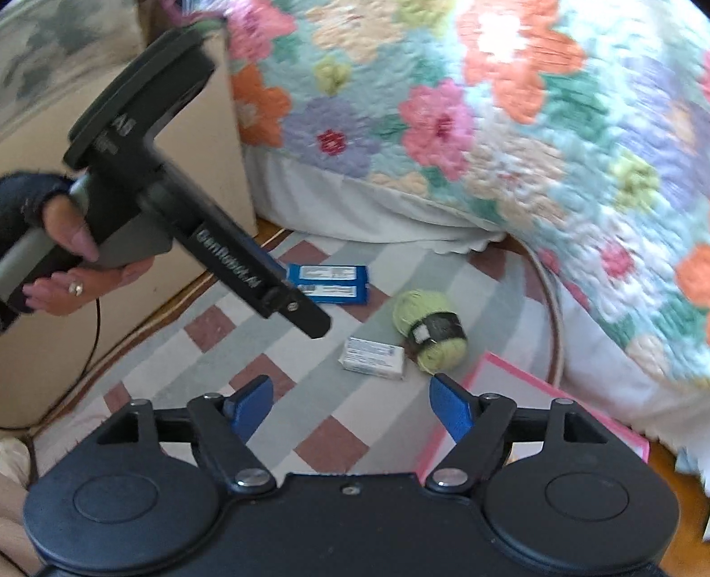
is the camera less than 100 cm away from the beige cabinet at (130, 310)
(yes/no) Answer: Yes.
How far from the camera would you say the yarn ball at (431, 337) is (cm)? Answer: 42.0 cm.
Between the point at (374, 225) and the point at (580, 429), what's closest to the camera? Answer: The point at (580, 429).
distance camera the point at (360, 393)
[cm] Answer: 43.4 cm.
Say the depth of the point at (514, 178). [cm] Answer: 35.4 cm.
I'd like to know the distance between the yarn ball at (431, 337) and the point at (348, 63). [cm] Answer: 41.6 cm.
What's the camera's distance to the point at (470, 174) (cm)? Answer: 41.7 cm.
